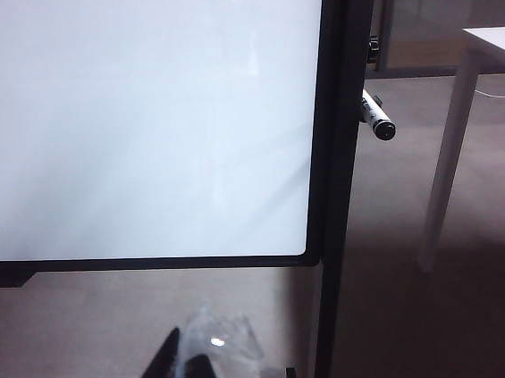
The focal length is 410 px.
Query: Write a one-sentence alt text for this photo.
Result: A blank whiteboard in a black frame, with a black-and-white marker pen held at its right side and a white table leg beyond.
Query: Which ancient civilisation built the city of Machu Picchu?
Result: The Inca
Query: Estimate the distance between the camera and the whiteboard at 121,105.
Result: It's about 14.7 inches away.
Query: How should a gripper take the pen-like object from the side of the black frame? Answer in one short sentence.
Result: Grip it gently around its barrel and ease it free without knocking the frame.
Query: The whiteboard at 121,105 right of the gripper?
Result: nope
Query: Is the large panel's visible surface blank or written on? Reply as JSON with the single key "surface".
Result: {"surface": "blank"}
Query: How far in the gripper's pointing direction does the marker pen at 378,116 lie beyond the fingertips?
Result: 10.6 inches from the fingertips.
